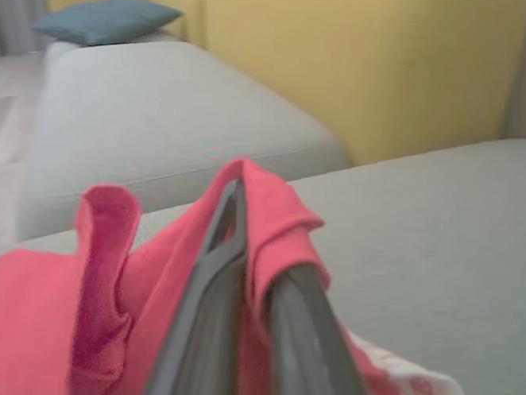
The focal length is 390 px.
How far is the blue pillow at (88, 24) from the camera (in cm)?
166.9
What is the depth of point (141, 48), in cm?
137.6
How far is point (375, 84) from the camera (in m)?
0.684
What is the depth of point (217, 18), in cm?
142.1
